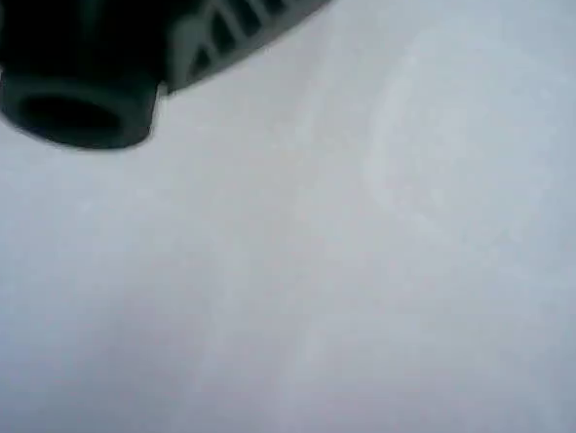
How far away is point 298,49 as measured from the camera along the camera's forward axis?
17.8 cm

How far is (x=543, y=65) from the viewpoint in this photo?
17.7 cm

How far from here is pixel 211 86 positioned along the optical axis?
183 mm

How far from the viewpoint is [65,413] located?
24.2 cm

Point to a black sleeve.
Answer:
(75,107)

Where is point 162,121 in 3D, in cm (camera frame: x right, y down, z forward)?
(-5.4, -4.1, 18.9)

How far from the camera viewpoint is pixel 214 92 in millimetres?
184

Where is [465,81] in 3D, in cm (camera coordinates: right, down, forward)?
(7.1, -5.4, 18.0)

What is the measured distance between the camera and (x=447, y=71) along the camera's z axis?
17.9 centimetres

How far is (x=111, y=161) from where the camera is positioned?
0.196 m

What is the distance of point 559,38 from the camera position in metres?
0.173
